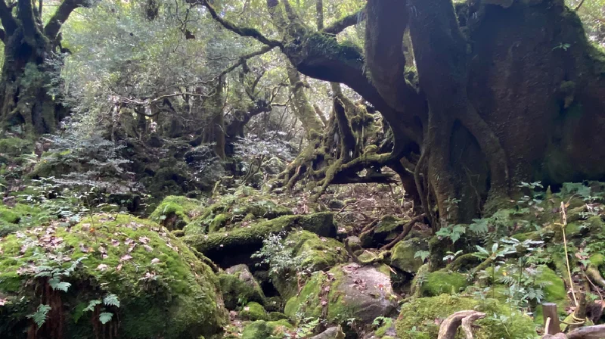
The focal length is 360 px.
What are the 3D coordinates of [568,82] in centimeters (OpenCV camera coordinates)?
(423, -138, 578)

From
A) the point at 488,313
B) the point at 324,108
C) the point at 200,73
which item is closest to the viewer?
the point at 488,313

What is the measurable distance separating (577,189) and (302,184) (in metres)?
7.38

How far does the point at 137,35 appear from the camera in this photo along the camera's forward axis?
10227 mm

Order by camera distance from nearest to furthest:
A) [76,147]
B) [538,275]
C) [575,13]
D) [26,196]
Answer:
[538,275]
[575,13]
[26,196]
[76,147]

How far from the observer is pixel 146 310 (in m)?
3.52

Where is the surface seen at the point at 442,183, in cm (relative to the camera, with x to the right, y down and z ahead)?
(254, 25, 662)

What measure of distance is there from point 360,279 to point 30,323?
3799mm

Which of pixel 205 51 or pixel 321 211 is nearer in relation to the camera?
pixel 321 211

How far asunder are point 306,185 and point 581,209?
7.31 metres

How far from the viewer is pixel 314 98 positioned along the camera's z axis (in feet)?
58.5

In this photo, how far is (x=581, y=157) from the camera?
5664mm

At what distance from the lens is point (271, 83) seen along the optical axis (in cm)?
1656

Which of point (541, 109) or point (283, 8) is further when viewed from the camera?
point (283, 8)

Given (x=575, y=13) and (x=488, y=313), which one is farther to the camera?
(x=575, y=13)

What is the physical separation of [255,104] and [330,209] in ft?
20.0

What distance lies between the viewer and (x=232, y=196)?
904 centimetres

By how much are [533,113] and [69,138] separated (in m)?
11.3

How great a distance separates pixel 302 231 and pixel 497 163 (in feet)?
12.1

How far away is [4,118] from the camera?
12.5 meters

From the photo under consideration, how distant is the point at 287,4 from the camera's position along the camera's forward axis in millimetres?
8398

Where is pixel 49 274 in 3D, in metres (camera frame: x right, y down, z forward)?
(-2.19, 0.91, 3.15)

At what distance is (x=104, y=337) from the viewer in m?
3.29
